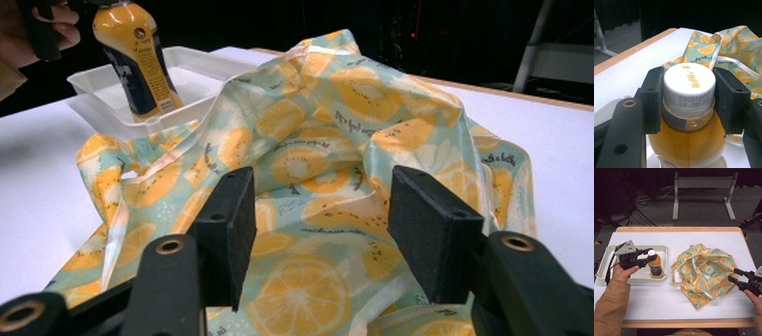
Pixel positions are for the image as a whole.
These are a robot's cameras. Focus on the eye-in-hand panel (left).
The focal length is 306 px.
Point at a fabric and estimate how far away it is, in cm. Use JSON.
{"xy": [315, 133], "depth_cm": 25.7}
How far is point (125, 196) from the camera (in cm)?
19.0
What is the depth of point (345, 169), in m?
0.257
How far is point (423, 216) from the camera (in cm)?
7.6
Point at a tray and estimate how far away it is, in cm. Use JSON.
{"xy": [191, 63], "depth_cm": 58.2}
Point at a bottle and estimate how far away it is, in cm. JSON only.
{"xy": [135, 63], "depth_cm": 32.5}
